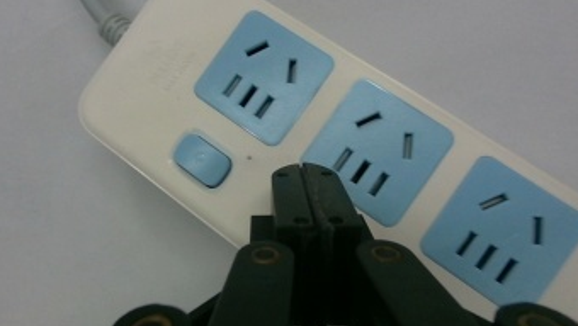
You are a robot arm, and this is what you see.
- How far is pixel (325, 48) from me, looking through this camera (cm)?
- 11.7 cm
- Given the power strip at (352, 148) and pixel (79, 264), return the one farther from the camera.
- pixel (79, 264)
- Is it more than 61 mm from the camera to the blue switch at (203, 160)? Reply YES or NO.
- YES
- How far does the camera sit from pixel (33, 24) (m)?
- 0.160 m
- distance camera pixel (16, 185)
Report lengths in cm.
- 15.1 cm
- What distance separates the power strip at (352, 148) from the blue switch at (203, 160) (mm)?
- 46 mm
